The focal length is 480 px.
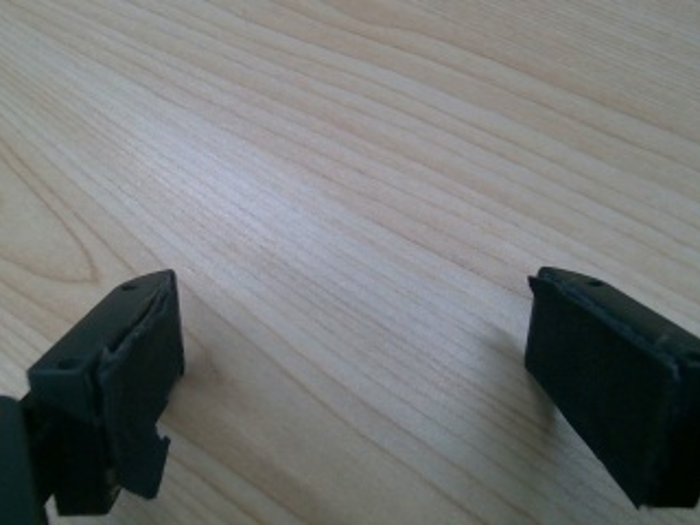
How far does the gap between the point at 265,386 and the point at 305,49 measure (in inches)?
4.44

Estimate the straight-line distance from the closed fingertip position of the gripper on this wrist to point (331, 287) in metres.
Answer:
0.013

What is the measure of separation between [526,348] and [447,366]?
0.019 metres

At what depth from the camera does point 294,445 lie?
10.7 cm

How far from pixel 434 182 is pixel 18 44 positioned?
147 millimetres

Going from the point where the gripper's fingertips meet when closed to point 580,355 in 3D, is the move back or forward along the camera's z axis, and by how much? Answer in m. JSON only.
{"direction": "back", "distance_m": 0.032}

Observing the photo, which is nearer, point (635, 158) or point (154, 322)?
point (154, 322)

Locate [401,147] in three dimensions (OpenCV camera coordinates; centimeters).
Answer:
(1.5, -3.5, 14.8)

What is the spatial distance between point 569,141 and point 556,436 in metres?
0.091

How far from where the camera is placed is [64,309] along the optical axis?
0.117 meters

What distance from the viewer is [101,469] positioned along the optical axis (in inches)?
2.38

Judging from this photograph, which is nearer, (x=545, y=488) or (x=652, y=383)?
(x=652, y=383)

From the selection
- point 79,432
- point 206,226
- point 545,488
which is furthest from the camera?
point 206,226

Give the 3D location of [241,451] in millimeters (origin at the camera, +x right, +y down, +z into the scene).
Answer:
(-25, 43, 106)

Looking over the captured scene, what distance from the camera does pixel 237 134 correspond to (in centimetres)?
14.5

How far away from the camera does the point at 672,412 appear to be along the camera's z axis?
0.208 feet

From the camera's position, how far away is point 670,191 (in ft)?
0.479

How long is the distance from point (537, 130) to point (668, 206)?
0.043 metres

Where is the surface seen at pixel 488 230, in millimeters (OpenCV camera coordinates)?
(39, -9, 136)

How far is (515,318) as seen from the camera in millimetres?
124

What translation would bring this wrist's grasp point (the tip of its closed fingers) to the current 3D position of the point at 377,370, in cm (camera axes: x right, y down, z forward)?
(0.6, 2.0, 0.3)

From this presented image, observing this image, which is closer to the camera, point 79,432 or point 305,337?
point 79,432

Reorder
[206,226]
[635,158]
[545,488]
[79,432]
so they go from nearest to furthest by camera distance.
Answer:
[79,432] → [545,488] → [206,226] → [635,158]

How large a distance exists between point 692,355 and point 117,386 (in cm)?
7.6

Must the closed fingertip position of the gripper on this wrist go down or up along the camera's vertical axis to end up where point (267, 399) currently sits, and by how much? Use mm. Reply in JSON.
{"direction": "down", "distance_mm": 26}

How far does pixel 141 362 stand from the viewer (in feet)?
0.233

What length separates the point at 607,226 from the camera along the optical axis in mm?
139
